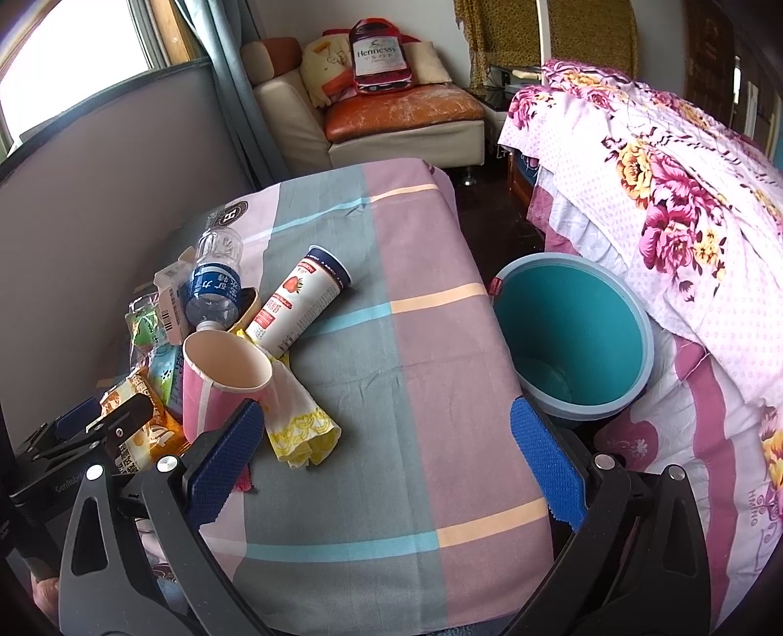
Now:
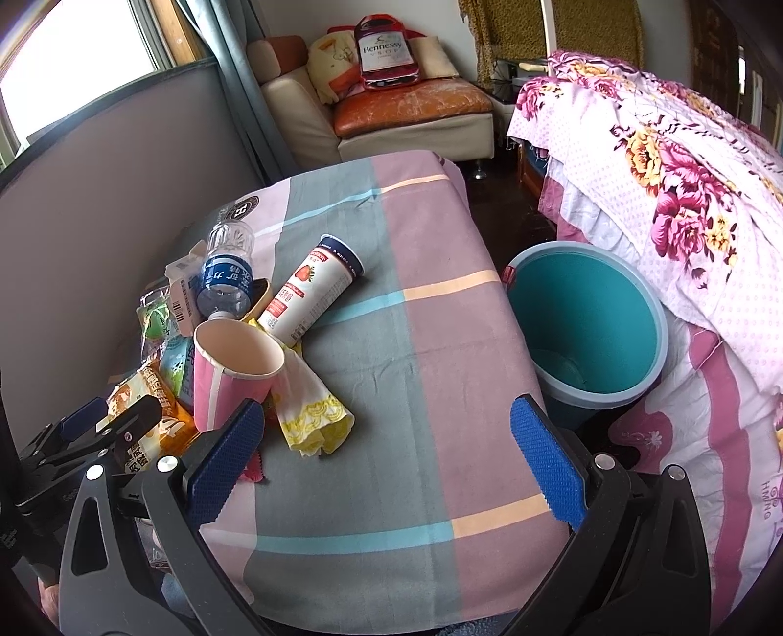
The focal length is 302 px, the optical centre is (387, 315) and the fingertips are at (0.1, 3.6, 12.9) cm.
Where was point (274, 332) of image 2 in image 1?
[262, 343]
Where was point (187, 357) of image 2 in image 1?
[175, 366]
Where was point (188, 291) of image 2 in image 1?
[176, 300]
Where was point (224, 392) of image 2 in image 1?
[213, 405]
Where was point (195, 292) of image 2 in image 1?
[183, 300]
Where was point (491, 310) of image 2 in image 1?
[478, 324]
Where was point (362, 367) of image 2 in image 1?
[349, 379]
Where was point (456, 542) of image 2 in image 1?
[442, 551]
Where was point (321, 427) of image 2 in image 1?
[308, 439]
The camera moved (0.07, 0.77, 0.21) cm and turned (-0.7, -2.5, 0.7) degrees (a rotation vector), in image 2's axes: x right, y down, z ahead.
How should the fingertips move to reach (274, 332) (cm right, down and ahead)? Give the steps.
Match in image 1: (262, 343)
Lens distortion: small
Without the rotation = (262, 343) rotated by (0.7, 2.5, -0.7) degrees = (278, 340)
Parallax in y = 340 - 332 = 8 px, too small to triangulate
Depth by eye ≈ 25.7 cm
Right of the camera ≈ -10.1 cm
Down from the camera ≈ 1.5 cm
Offset = (right, down, depth) - fingertips = (-10.1, 1.5, 25.7) - (0.1, 3.6, 12.9) = (-10.2, -2.1, 12.8) cm
Between the fingers? no
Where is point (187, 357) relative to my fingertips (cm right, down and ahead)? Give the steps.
Match in image 1: (175, 366)
Lens distortion: too large to triangulate
Depth by eye ≈ 26.3 cm
Right of the camera ≈ -21.0 cm
Down from the camera ≈ 4.4 cm
Offset = (right, down, depth) - fingertips = (-21.0, 4.4, 26.3) - (0.1, 3.6, 12.9) = (-21.1, 0.8, 13.4) cm
Between the fingers? no
